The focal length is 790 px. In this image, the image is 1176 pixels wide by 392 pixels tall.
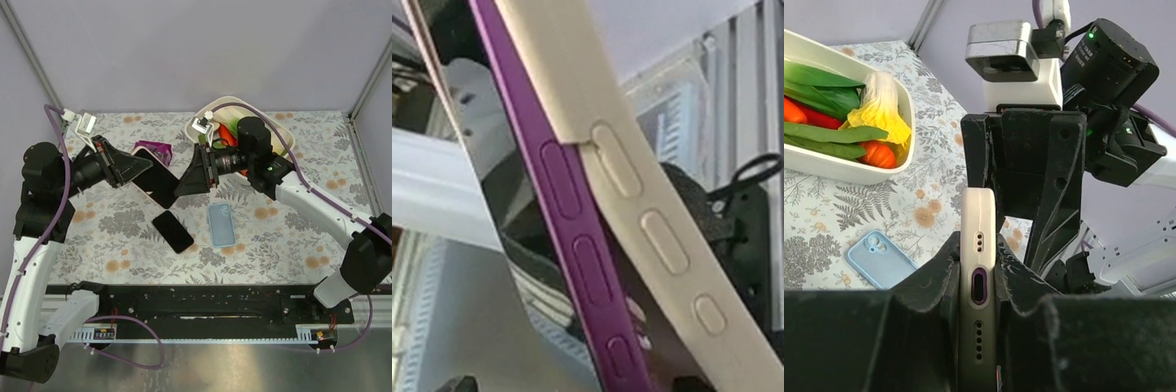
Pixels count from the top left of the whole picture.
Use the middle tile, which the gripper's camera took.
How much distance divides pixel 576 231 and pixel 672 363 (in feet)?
0.09

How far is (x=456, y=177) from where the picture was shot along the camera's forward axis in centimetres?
46.0

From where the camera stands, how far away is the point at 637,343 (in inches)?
4.63

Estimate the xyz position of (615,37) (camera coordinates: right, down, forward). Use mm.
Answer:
(26, -155, 800)

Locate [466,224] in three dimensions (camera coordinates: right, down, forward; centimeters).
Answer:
(-7.1, 1.8, 46.0)

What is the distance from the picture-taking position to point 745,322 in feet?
0.40

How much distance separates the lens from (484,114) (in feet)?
0.47

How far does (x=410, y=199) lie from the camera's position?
0.45 meters

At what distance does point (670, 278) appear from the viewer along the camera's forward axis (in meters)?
0.12

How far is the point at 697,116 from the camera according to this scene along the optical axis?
72.2cm

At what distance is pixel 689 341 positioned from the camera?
119 mm

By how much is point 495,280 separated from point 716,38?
13.10 inches

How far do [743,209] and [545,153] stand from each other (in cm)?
51.3

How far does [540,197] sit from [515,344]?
0.66 metres

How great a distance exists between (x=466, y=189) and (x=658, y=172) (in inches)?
13.76

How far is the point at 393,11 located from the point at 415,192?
1.228 ft

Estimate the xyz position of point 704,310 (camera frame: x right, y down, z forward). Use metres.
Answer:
(0.018, 0.018, 0.119)

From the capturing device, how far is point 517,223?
0.437ft
